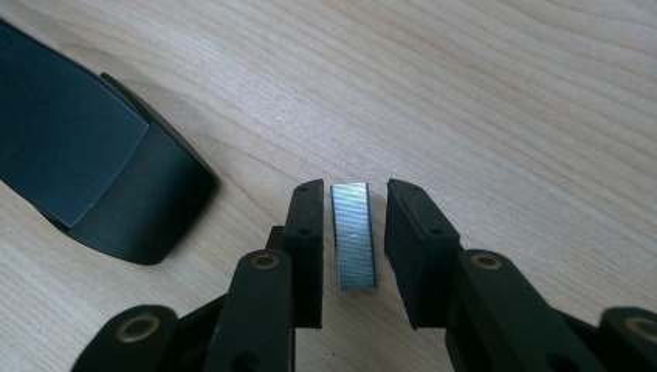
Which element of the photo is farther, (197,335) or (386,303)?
(386,303)

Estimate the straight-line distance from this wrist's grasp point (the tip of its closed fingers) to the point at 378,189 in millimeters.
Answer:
14

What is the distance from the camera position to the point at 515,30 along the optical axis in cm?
12.7

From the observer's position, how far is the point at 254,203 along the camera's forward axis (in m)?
0.124

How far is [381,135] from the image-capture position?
0.410 feet

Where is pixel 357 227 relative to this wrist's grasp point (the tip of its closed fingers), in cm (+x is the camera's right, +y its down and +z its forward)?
(0.0, 0.5, -1.5)

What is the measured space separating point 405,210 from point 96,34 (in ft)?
0.473

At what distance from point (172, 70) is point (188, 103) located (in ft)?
0.051

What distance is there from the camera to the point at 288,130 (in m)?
0.127

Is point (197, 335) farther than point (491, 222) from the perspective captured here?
No

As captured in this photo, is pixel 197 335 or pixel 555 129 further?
pixel 555 129

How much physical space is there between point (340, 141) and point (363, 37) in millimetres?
42

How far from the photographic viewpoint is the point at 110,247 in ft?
0.359

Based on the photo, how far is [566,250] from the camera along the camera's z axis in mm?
115

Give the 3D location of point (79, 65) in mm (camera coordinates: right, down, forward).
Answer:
(-90, -44, 121)

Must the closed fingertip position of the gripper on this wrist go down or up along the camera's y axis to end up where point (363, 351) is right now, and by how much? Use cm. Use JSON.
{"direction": "down", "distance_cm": 5.0}

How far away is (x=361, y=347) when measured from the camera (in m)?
0.114

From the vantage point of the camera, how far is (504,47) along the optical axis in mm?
127

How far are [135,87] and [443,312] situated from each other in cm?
13.6

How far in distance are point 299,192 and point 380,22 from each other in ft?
0.269

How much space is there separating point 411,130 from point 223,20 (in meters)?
0.087

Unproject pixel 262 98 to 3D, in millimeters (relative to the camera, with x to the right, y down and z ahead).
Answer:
(-25, -34, 130)

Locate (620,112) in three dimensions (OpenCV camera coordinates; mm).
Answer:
(106, -27, 121)

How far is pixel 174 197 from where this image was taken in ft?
0.376

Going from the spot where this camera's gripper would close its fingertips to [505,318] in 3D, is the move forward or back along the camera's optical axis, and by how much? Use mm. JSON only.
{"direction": "back", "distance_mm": 60}
